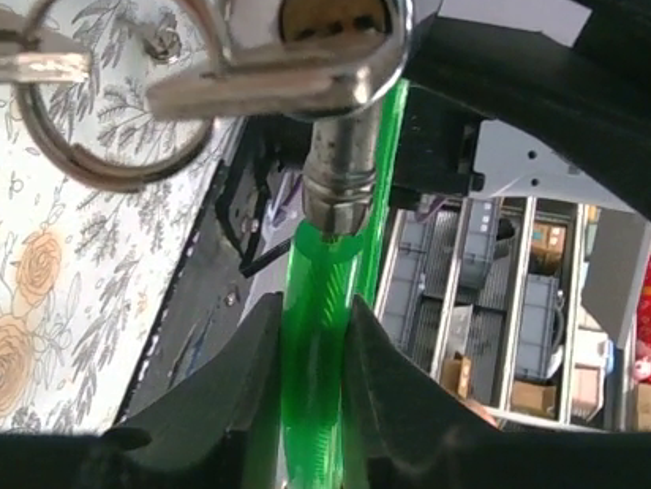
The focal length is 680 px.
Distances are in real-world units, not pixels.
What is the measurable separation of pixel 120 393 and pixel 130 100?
15.1 cm

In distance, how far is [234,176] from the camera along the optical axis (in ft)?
1.46

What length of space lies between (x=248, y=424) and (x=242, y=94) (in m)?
0.04

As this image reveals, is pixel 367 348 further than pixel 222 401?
Yes

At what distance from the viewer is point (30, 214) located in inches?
10.14

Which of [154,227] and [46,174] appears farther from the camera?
[154,227]

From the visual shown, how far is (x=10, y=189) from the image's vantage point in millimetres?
243

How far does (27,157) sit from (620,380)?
397.7 cm

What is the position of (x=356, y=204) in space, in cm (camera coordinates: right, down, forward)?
(0.5, -0.6, 10.5)

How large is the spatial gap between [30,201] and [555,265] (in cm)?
397.8

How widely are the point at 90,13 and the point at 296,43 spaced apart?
22.5cm

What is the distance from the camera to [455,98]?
4.61 inches

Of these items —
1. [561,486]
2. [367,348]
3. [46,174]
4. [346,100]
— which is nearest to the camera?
[561,486]

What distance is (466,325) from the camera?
12.903 ft

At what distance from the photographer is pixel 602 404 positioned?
373.0cm

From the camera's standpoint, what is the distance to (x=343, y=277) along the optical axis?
0.11m

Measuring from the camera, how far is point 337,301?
113mm

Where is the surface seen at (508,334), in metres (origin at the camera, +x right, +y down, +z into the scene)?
(1.020, 0.501, 3.839)

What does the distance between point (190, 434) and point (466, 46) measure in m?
0.08

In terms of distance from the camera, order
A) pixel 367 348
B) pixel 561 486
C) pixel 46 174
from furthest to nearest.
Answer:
1. pixel 46 174
2. pixel 367 348
3. pixel 561 486

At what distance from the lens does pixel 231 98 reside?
0.272 ft

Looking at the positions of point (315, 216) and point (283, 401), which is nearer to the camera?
point (283, 401)

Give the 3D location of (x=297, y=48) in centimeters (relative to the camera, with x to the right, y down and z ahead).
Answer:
(-0.3, -2.3, 7.8)
